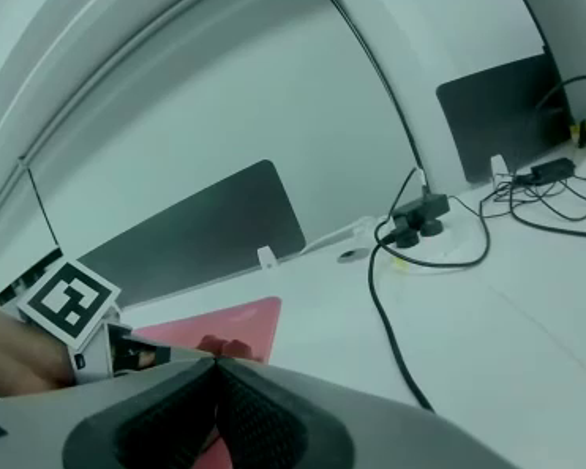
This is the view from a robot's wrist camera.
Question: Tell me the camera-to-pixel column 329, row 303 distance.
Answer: 36.1 cm

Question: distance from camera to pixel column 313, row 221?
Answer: 85.5 cm

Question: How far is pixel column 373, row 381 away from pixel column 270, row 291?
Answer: 29.7 cm

